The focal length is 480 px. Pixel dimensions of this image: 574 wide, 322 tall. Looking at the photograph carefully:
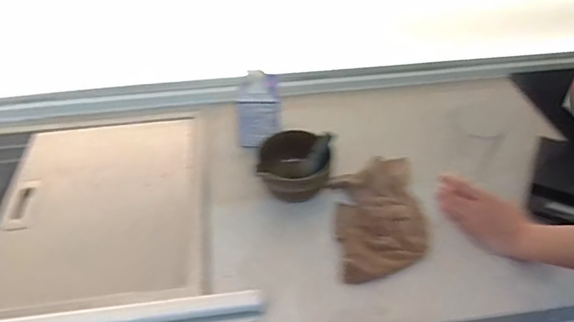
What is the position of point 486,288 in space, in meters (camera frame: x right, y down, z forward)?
(0.255, 0.164, 0.615)

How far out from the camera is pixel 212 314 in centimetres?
59.6

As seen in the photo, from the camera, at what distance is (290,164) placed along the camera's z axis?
764 millimetres

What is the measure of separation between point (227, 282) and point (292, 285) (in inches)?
3.46

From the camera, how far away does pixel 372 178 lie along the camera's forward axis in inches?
29.17

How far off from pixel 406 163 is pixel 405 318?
0.26 meters

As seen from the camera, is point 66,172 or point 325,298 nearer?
point 325,298

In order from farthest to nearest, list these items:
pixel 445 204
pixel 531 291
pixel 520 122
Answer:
pixel 520 122
pixel 445 204
pixel 531 291

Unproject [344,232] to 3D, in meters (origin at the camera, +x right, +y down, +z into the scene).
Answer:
(0.081, 0.100, 0.677)

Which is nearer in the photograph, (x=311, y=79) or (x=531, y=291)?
(x=531, y=291)

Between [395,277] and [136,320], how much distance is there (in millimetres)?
329

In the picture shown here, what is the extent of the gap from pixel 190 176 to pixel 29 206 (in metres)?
0.25

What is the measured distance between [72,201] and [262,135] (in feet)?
1.04

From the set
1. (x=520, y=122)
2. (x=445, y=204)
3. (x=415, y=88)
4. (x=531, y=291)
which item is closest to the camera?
(x=531, y=291)

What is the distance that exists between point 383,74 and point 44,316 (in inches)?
26.57

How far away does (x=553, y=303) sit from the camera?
23.27 inches

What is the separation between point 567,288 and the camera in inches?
23.39

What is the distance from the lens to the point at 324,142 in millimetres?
727

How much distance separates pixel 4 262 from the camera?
656mm

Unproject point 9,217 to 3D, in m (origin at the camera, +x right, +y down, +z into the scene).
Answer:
(-0.423, 0.087, 0.743)

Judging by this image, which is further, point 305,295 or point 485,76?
point 485,76

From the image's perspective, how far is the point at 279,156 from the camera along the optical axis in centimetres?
76.1

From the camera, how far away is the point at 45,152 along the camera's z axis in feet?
2.75
